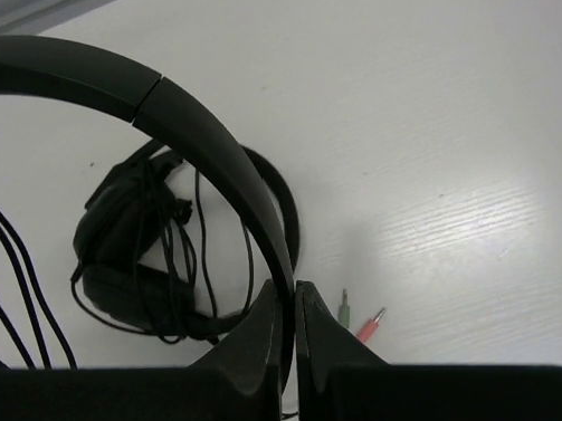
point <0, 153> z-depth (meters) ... 0.455
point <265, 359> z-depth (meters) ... 0.082
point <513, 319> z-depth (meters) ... 0.348
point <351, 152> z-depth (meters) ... 0.387
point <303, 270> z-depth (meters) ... 0.384
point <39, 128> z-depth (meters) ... 0.450
